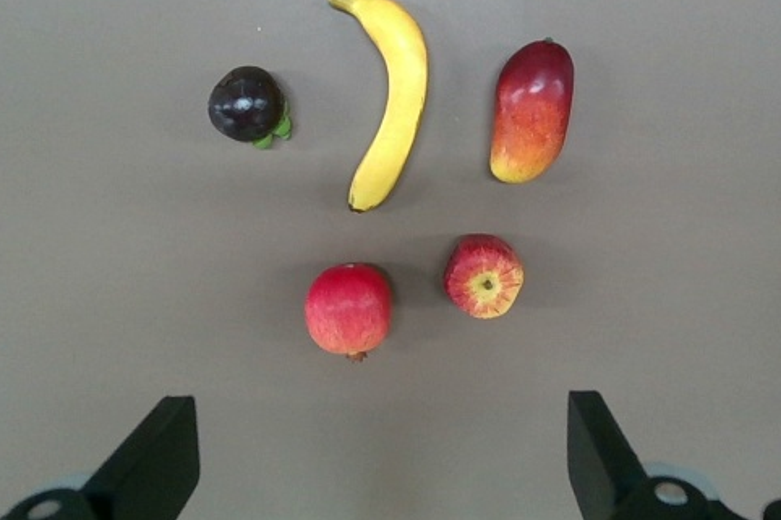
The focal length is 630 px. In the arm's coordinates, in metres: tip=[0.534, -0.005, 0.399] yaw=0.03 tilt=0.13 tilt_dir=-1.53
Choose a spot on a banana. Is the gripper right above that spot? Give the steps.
Banana: pixel (391, 26)
Going straight down, the gripper lands at: (412, 147)
Gap right in the picture ≈ -0.015 m
Gap up in the picture ≈ 0.100 m
Picture right, in the arm's axes = (cos(yaw), sin(yaw)) = (cos(0.03), sin(0.03)) = (1.000, 0.030)
Picture up, in the arm's axes = (-sin(yaw), cos(yaw)) = (-0.030, 1.000)
Move = gap right × picture right + gap up × picture up = -0.015 × (1.000, 0.030) + 0.100 × (-0.030, 1.000) = (-0.018, 0.100) m
New position = tip + move = (0.534, -0.005) + (-0.018, 0.100) = (0.516, 0.095) m
Distance to move = √((-0.018)² + 0.100²) = 0.102 m
Lined up (within 0.02 m)? 0.102 ≥ 0.02, so no
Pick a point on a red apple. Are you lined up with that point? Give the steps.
Red apple: pixel (483, 268)
Going straight down, the gripper lands at: (412, 147)
Gap right in the picture ≈ 0.056 m
Gap up in the picture ≈ -0.094 m
Picture right, in the arm's axes = (cos(yaw), sin(yaw)) = (cos(0.03), sin(0.03)) = (1.000, 0.030)
Picture up, in the arm's axes = (-sin(yaw), cos(yaw)) = (-0.030, 1.000)
Move = gap right × picture right + gap up × picture up = 0.056 × (1.000, 0.030) + (-0.094) × (-0.030, 1.000) = (0.059, -0.092) m
New position = tip + move = (0.534, -0.005) + (0.059, -0.092) = (0.593, -0.097) m
Distance to move = √(0.059² + (-0.092)²) = 0.109 m
Lined up (within 0.02 m)? 0.109 ≥ 0.02, so no
